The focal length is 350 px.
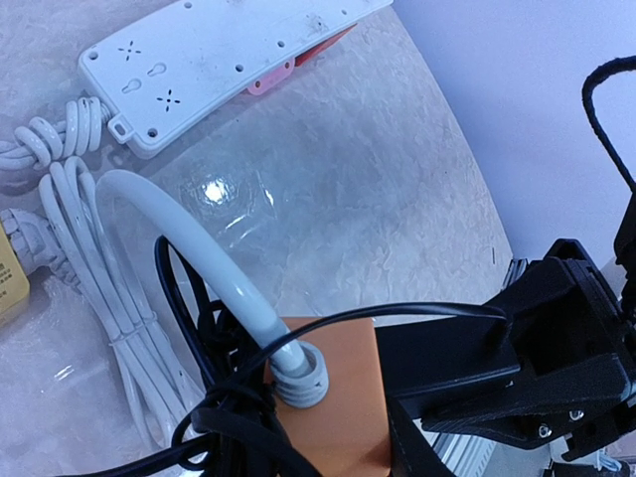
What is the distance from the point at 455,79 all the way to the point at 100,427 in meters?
0.753

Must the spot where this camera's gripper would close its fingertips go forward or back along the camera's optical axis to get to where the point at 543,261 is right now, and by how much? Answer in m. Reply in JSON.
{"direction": "forward", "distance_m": 0.037}

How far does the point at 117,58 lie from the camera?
162 mm

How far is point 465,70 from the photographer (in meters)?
0.601

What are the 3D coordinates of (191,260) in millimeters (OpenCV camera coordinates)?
(-26, 4, 70)

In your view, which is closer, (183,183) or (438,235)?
(183,183)

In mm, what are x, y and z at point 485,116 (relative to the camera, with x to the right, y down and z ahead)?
(331, -244, 618)

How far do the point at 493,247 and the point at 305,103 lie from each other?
16.92 inches

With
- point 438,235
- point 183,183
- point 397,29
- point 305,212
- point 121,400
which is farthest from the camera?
point 397,29

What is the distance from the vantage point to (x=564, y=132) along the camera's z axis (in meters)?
0.525

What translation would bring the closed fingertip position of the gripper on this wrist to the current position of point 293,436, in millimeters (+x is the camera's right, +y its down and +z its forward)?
(-7, -5, -22)

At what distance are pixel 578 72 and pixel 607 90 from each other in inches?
2.53

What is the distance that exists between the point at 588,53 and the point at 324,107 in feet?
1.711

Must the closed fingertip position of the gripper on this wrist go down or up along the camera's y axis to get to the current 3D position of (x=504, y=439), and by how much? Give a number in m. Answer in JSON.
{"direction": "down", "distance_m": 0.037}

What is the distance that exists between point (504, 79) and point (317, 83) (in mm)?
436

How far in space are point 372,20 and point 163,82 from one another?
0.436m

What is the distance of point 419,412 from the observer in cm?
10.4

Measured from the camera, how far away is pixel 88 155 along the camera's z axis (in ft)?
0.621

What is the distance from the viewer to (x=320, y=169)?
326 millimetres

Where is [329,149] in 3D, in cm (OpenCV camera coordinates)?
(1.0, -8.9, 34.1)

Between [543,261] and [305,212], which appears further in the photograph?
[305,212]

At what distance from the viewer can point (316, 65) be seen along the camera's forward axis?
35.9 cm

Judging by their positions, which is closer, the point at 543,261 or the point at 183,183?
the point at 543,261

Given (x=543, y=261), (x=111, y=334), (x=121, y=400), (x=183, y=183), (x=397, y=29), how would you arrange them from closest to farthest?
(x=543, y=261) < (x=111, y=334) < (x=121, y=400) < (x=183, y=183) < (x=397, y=29)

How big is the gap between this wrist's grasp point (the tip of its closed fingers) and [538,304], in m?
0.093

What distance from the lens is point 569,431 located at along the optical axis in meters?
0.110

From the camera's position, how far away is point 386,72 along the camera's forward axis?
46.1cm
